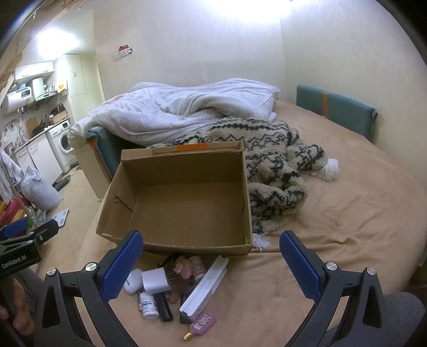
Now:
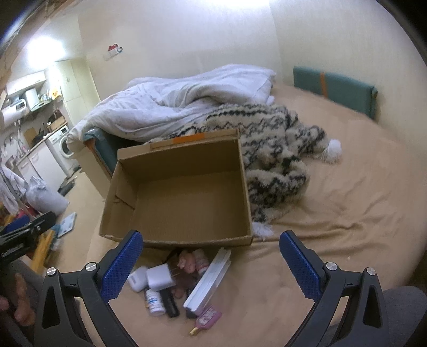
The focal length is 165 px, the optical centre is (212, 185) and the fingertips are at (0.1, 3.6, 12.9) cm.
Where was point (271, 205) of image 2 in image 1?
[269, 218]
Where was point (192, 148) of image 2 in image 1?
[195, 156]
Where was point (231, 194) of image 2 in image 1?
[231, 204]
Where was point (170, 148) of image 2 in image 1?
[173, 154]
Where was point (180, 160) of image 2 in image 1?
[184, 167]
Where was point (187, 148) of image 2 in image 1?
[190, 155]
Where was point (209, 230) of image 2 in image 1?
[209, 237]
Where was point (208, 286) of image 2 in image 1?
[205, 291]
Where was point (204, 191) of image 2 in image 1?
[205, 199]
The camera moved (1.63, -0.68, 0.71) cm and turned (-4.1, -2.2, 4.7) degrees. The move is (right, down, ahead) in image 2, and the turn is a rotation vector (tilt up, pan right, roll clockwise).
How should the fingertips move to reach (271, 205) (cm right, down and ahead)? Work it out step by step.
In image 1: (269, 218)
Lens distortion: small
Corrected for the turn = (269, 218) rotated by (4.1, 2.2, -4.7) degrees = (278, 201)
Parallax in x = 278 - 271 = 7 px, too small to triangulate
Depth by eye ≈ 32.7 cm
Right of the camera ≈ 12.3 cm
Down from the camera ≈ 4.3 cm
Offset = (right, down, depth) - fingertips = (12.3, 4.3, 32.7) - (0.1, 3.6, 12.9) = (12.2, 0.7, 19.8) cm
Between the fingers? no
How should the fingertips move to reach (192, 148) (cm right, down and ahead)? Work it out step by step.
In image 1: (195, 156)
Lens distortion: small
Corrected for the turn = (195, 156) rotated by (4.1, 2.2, -4.7) degrees = (198, 145)
Parallax in x = 198 - 192 = 6 px, too small to triangulate
Depth by eye ≈ 31.6 cm
Right of the camera ≈ -4.0 cm
Down from the camera ≈ -7.3 cm
Offset = (right, down, depth) - fingertips = (-4.0, -7.3, 31.6) - (0.1, 3.6, 12.9) = (-4.1, -10.9, 18.7) cm
Between the fingers? no
